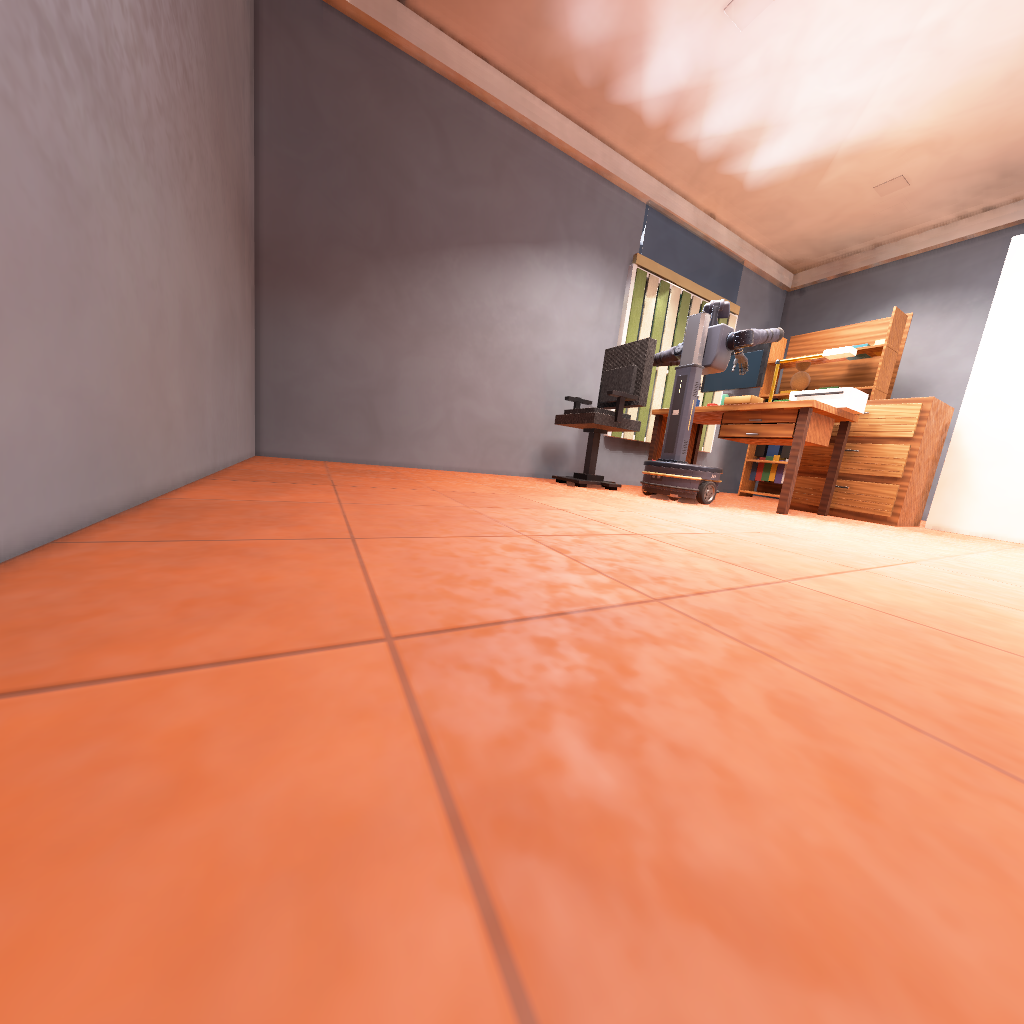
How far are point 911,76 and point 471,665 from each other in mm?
4297

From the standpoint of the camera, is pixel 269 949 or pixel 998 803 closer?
pixel 269 949

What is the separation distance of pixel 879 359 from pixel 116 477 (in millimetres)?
5410

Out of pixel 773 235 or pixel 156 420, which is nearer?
pixel 156 420

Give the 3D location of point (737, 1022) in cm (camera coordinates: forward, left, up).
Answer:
(13.4, -8.4, -19.1)

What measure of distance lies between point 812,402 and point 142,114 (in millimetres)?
3051

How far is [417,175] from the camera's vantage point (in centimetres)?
244.4

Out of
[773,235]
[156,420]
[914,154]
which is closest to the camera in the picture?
[156,420]

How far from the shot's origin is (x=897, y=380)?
12.222 feet

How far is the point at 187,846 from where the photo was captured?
17.0 cm

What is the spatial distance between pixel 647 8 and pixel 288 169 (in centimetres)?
227.8

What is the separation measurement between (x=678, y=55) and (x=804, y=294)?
132.21 inches

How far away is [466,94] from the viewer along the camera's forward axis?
8.165ft

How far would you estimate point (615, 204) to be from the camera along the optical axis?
126.12 inches

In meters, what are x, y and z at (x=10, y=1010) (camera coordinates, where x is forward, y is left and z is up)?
(0.119, 0.166, -0.165)

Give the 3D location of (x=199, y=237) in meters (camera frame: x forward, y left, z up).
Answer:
(1.139, 0.990, 0.869)

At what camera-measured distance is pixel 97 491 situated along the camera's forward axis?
2.066ft

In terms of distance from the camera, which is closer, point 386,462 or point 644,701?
point 644,701

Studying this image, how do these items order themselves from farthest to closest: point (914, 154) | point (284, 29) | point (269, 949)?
point (914, 154) → point (284, 29) → point (269, 949)

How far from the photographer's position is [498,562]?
0.660 metres

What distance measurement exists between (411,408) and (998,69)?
418.8cm

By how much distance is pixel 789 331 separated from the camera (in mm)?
4584

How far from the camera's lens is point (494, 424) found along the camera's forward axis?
3.063 metres
